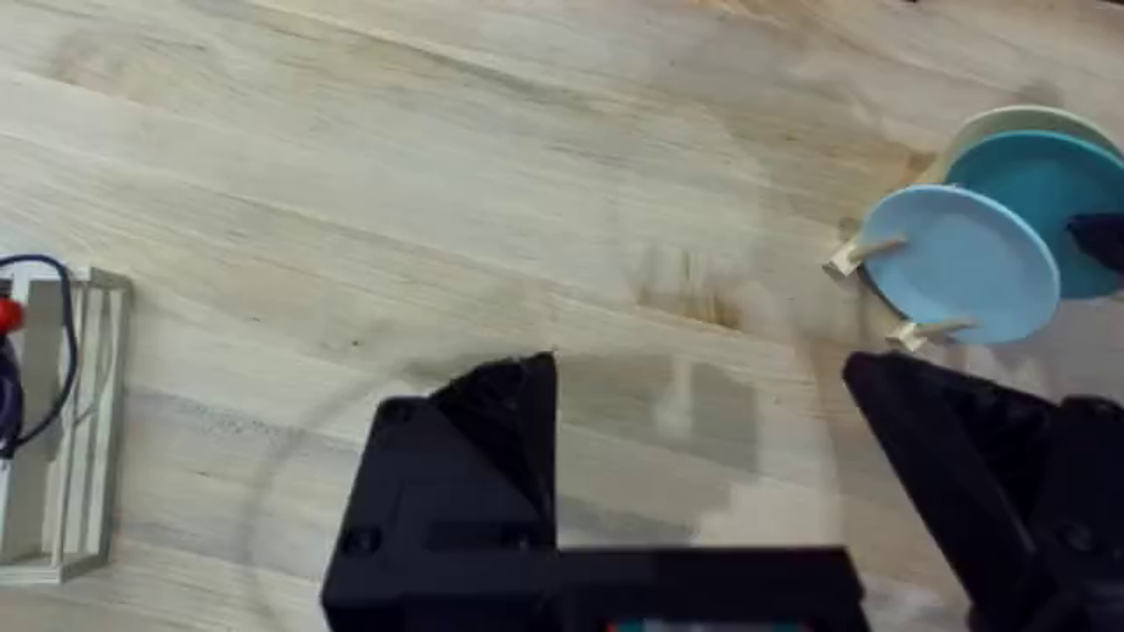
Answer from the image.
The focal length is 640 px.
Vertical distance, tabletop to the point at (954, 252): 0.072 metres
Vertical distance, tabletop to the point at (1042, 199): 0.090 metres
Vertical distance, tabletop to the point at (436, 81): 0.000 metres
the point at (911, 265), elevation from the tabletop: 0.042 metres
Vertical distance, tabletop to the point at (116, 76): 0.000 metres
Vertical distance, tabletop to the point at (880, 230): 0.046 metres
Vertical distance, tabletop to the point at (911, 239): 0.057 metres
